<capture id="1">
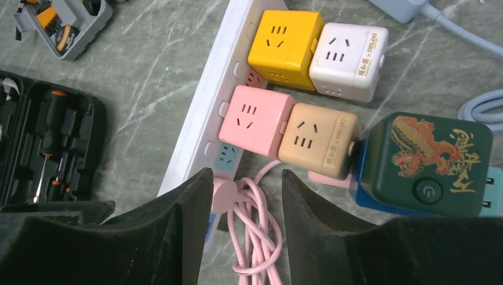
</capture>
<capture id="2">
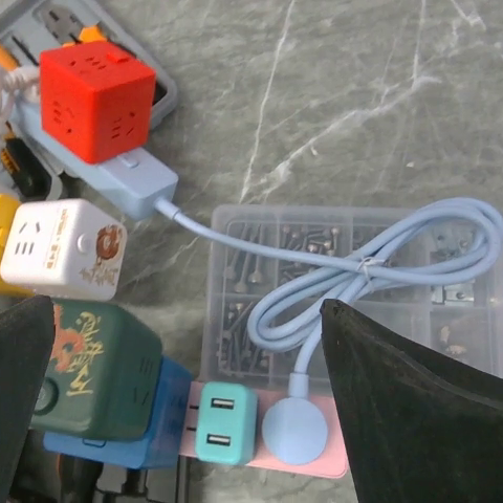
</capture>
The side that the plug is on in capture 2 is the left.
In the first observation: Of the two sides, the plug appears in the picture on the right.
